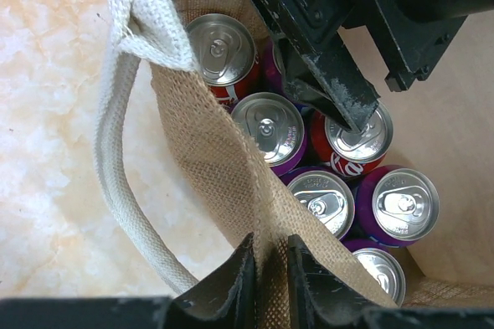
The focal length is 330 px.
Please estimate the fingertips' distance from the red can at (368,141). About 131 mm.
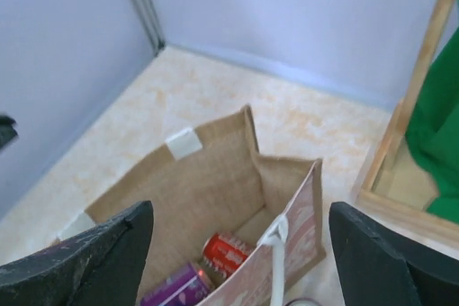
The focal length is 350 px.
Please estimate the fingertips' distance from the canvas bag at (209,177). About 351 mm.
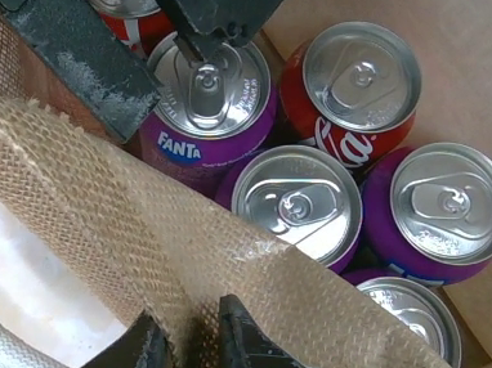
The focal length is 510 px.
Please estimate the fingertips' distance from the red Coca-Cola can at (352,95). About 126 mm.
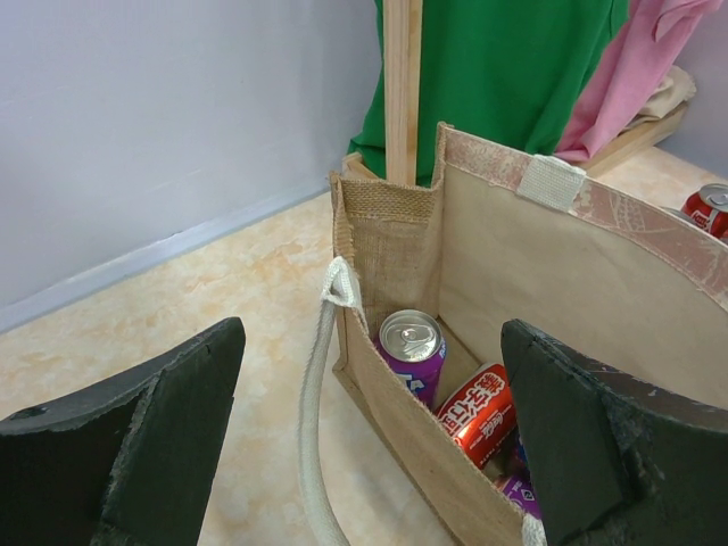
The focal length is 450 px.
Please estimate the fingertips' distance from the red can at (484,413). About 276 mm.
